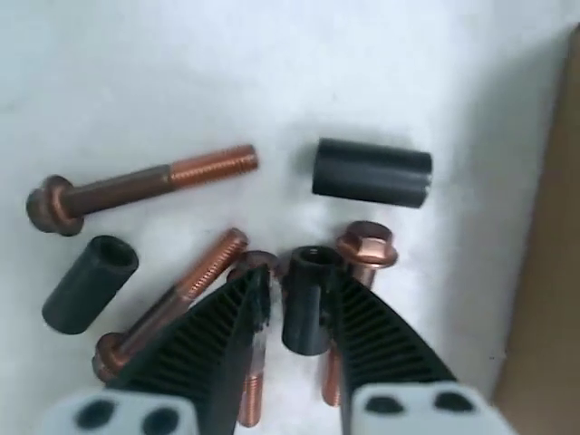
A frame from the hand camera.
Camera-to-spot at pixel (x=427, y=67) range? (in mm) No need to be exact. That's 125 mm.
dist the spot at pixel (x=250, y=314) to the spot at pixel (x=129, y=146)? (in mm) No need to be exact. Around 70 mm, point to point.
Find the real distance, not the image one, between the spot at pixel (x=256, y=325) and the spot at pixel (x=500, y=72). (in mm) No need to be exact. Roughly 106 mm.
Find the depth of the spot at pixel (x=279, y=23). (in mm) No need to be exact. 123 mm or so.
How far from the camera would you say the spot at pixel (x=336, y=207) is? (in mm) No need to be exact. The spot at pixel (x=336, y=207) sits about 141 mm away.
